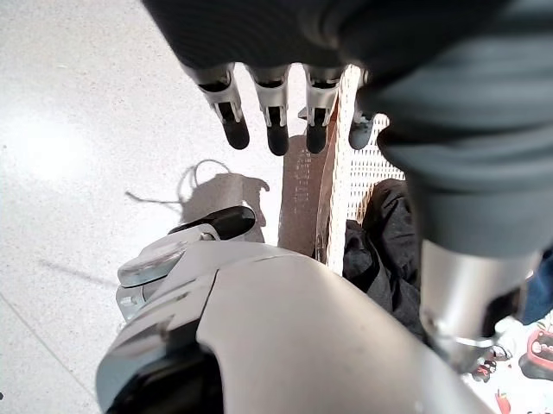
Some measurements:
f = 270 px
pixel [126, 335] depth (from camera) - 3.0 in
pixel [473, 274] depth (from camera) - 2.4 in
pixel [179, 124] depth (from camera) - 22.2 in
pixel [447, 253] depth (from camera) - 2.5 in
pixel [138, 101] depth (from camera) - 21.7 in
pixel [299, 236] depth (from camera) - 24.0 in
